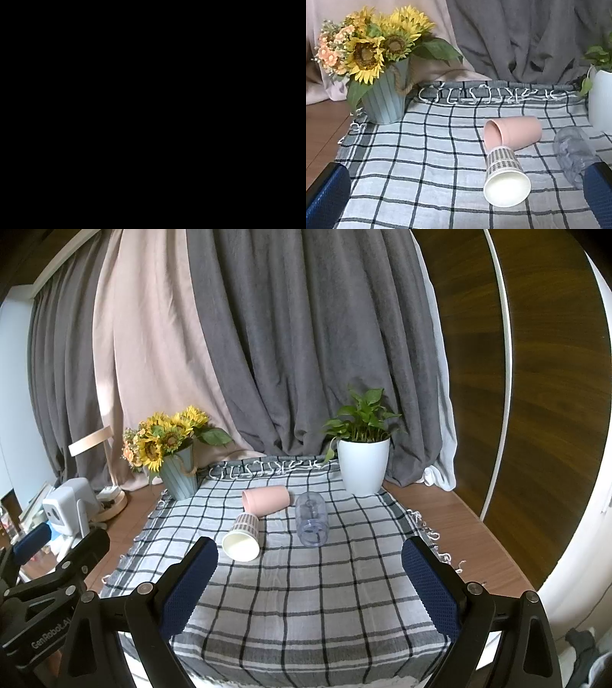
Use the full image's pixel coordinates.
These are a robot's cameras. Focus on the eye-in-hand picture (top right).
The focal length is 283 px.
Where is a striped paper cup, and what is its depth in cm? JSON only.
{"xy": [505, 177], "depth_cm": 40.7}
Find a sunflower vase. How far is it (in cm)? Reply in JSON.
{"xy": [383, 95], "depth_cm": 63.0}
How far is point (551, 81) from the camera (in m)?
0.76
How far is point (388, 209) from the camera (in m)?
0.41
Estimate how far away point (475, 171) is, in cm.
50.7
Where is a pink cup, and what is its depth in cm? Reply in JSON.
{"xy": [512, 131], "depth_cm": 53.4}
